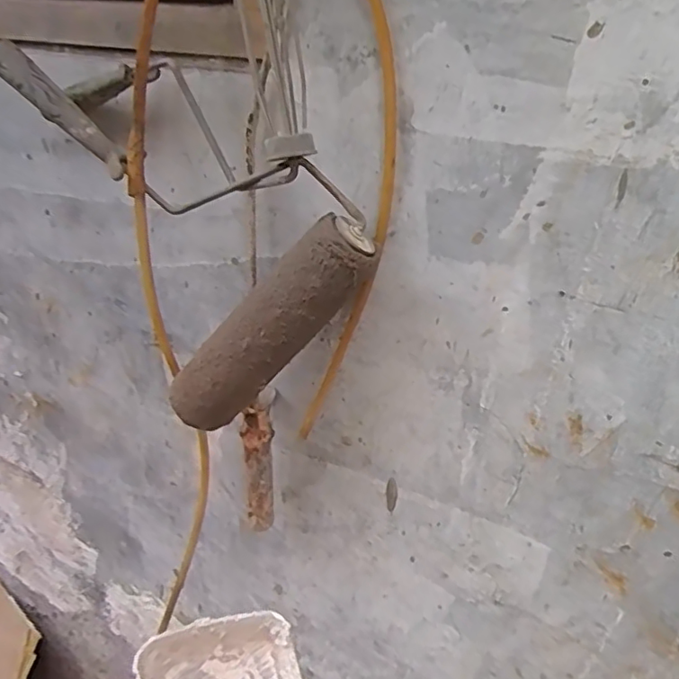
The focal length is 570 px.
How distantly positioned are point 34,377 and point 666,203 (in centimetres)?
81.5

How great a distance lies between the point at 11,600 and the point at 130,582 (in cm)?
39.8

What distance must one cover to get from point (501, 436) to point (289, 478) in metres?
0.260

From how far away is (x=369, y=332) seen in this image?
19.96 inches

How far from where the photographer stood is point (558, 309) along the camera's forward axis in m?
0.418

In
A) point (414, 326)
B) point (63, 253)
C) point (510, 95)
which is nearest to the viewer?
point (510, 95)

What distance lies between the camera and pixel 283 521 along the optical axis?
2.227 feet

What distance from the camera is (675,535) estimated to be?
0.446 metres

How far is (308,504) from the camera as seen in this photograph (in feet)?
2.119

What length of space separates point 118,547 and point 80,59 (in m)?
0.709

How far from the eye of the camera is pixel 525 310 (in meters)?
0.429

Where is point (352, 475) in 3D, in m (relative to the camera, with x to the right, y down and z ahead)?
(0.015, 0.139, 0.595)

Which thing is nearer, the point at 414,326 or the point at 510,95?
the point at 510,95

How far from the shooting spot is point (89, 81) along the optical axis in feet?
1.690

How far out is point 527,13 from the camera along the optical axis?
352 millimetres

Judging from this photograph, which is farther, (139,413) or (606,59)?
(139,413)

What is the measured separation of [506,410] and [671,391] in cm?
12.2

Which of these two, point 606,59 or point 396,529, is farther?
point 396,529

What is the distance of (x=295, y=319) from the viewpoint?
44.6 centimetres

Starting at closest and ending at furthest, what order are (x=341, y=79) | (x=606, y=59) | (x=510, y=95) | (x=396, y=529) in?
(x=606, y=59) < (x=510, y=95) < (x=341, y=79) < (x=396, y=529)

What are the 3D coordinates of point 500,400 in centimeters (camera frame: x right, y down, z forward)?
(13.4, 5.0, 47.2)

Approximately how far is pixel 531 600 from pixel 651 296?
12.64 inches

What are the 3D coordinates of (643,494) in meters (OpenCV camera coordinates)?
(0.237, 0.120, 0.445)
